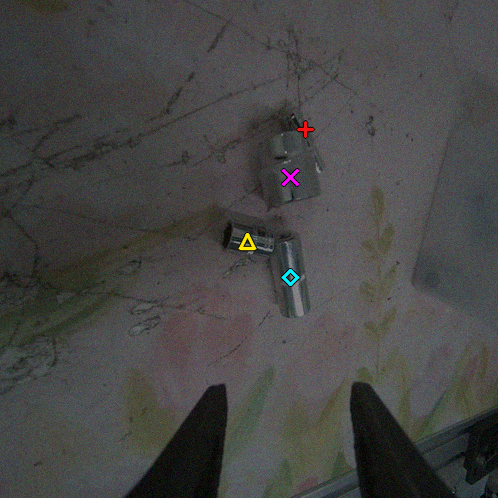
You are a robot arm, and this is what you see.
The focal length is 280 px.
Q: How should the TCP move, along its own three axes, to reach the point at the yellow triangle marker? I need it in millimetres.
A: left 22 millimeters, up 22 millimeters and forward 70 millimeters
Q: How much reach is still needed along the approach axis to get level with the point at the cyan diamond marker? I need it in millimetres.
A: 74 millimeters
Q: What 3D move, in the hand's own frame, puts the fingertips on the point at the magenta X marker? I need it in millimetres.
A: right 1 millimeter, up 52 millimeters and forward 78 millimeters
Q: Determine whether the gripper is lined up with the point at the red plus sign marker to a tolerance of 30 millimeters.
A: no
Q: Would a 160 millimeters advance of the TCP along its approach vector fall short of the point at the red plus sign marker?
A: no
